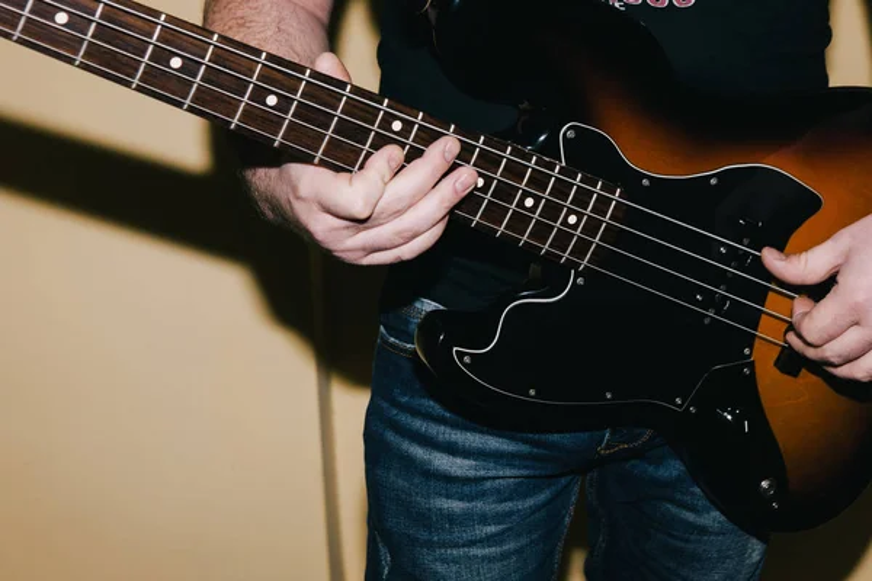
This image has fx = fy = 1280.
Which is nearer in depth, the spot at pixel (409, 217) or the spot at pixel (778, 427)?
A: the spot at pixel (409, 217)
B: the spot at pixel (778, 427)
A
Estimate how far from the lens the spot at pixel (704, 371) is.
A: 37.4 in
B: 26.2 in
A
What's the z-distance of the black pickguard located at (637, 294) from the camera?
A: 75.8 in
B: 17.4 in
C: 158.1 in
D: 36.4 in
D
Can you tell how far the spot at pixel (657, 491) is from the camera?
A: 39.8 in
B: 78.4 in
A
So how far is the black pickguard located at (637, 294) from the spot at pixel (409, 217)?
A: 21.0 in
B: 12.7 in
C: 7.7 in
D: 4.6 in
C
